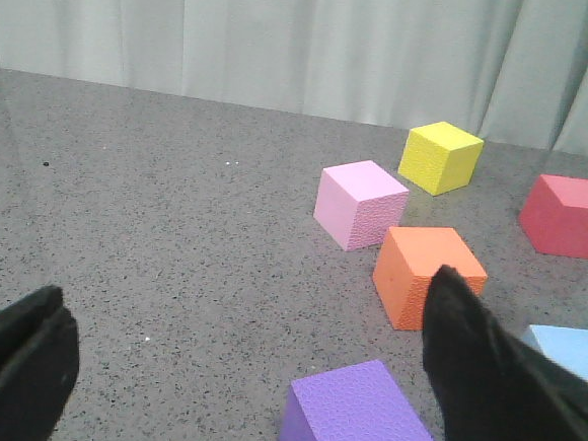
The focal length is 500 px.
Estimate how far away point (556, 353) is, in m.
0.32
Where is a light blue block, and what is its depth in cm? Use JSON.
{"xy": [564, 345], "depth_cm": 32.9}
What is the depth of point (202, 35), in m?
0.70
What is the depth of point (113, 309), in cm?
39.3
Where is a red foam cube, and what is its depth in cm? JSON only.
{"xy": [553, 218], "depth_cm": 49.4}
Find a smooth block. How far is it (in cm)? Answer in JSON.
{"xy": [352, 429], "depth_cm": 26.4}
